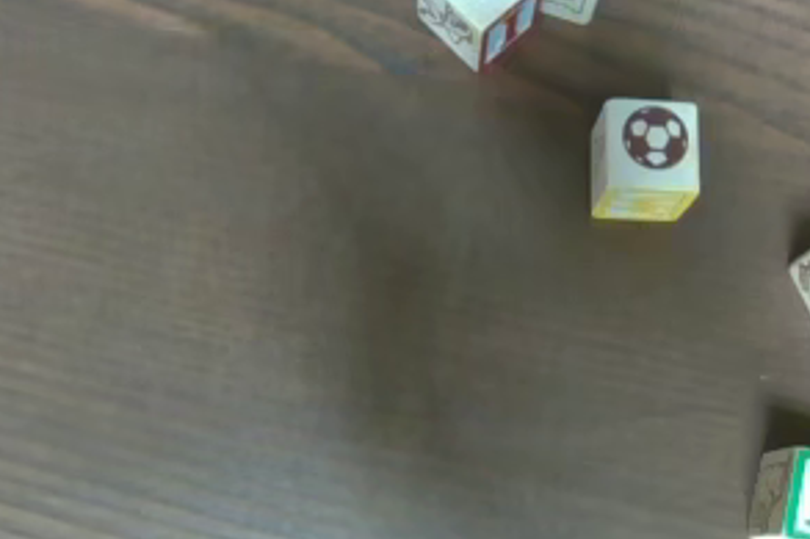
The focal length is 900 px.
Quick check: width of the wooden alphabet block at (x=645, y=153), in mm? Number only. 33
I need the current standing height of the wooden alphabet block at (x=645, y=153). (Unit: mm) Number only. 31
